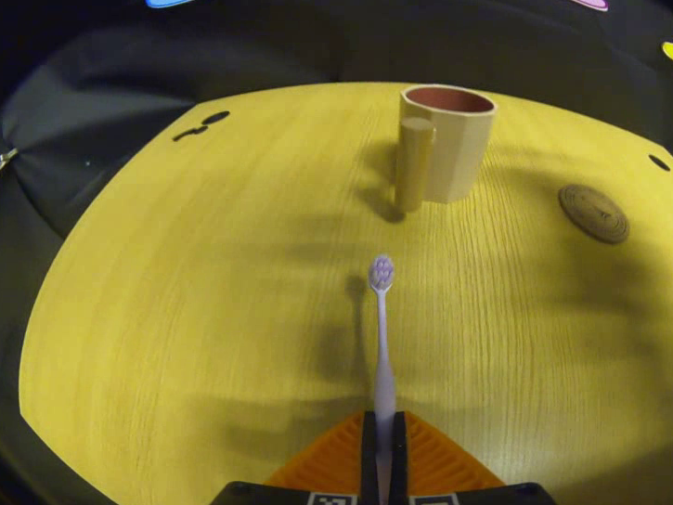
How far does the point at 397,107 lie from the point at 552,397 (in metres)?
0.44

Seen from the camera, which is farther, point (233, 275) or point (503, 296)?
point (233, 275)

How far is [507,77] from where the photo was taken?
0.38 meters

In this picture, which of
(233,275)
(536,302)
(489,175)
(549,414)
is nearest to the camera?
(549,414)

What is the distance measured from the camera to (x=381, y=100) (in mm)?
414

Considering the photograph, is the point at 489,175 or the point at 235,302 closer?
the point at 235,302

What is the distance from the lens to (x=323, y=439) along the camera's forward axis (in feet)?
0.33

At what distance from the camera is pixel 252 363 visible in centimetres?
17.4

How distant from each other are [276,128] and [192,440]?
1.333 feet

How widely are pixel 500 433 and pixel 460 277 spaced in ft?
0.41

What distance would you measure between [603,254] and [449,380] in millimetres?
204

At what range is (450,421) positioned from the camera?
0.440 ft

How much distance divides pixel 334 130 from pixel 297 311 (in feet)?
0.90

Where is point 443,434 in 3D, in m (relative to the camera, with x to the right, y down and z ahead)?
(0.042, 0.087, 0.097)

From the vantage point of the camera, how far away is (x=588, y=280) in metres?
0.18

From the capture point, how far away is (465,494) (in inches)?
2.02

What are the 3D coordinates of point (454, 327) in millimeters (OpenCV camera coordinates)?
(75, 54, 174)

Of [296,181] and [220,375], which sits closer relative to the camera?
[220,375]

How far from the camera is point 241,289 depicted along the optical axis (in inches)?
8.38

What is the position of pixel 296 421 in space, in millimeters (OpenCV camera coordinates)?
(-28, 110, 147)

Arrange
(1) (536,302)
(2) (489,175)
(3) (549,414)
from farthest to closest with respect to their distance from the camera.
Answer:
(2) (489,175) → (1) (536,302) → (3) (549,414)

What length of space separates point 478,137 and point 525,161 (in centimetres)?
15.4

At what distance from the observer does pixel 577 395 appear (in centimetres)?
12.5
